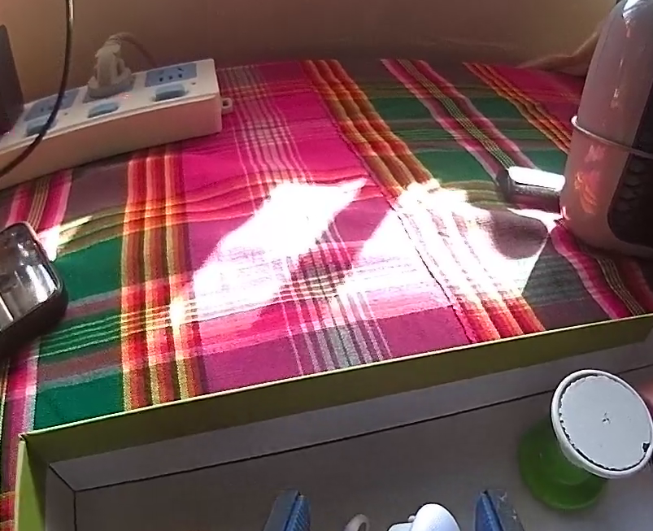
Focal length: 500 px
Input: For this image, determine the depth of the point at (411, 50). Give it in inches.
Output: 17.0
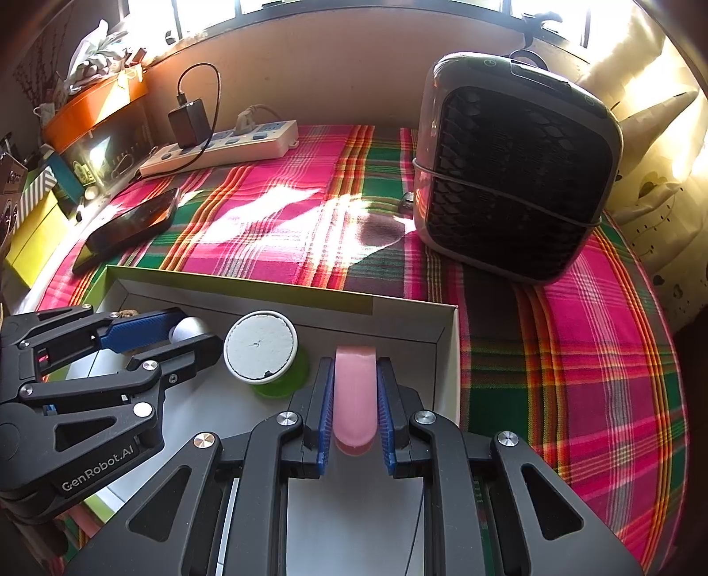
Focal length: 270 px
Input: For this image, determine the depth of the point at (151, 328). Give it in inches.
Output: 4.9
